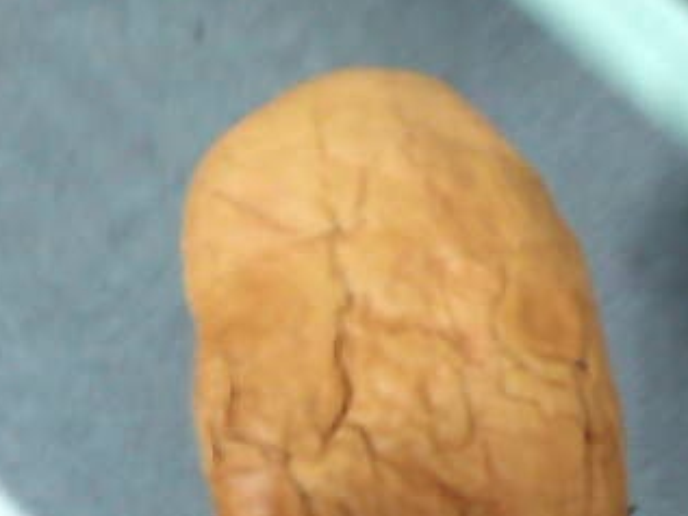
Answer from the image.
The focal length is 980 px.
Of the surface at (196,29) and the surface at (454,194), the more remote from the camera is the surface at (196,29).
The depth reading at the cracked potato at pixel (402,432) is 102 mm.
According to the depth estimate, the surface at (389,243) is 111 mm from the camera.
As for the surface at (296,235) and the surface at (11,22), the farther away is the surface at (11,22).
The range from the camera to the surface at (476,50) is 292 mm.
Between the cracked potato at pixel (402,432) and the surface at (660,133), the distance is 201 mm.
